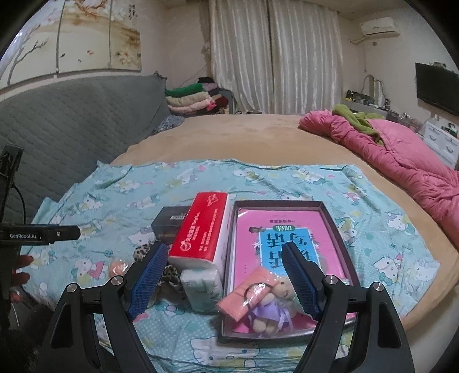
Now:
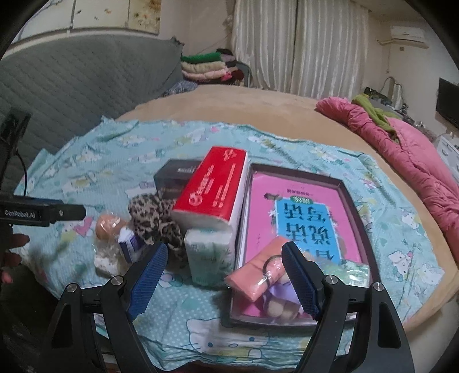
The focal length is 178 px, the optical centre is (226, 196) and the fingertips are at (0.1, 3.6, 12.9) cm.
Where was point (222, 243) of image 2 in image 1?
[209, 278]
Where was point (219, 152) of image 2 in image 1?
[203, 198]
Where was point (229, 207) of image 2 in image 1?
[213, 249]
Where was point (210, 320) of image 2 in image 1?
[208, 338]
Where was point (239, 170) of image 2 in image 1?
[220, 214]
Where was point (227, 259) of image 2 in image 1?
[214, 290]
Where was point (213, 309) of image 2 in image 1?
[211, 329]
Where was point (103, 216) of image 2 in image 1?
[114, 263]
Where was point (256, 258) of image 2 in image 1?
[240, 287]
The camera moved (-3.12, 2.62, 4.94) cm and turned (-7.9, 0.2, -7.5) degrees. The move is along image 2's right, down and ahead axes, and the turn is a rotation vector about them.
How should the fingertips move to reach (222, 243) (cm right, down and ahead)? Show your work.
Same point in image 1: (209, 278)
Lens distortion: too large to triangulate
Estimated depth ≈ 17.9 cm
Right of the camera = (x − centre x) × depth / focal length = (222 − 226) × 17.9 / 178 = -0.4 cm
Down from the camera = (y − centre y) × depth / focal length = (243 − 196) × 17.9 / 178 = 4.7 cm
From the fingertips = (right, down, depth) − fingertips = (-0.4, 4.7, 17.9) − (0.1, 3.6, 12.9) = (-0.5, 1.1, 5.0) cm
Between the fingers? no
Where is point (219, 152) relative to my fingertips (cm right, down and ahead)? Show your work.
Same point in image 1: (203, 198)
Lens distortion: too large to triangulate
Estimated depth ≈ 30.1 cm
Right of the camera ≈ -1.2 cm
Down from the camera ≈ -7.6 cm
From the fingertips = (right, down, depth) − fingertips = (-1.2, -7.6, 30.1) − (0.1, 3.6, 12.9) = (-1.3, -11.2, 17.2) cm
Between the fingers? no
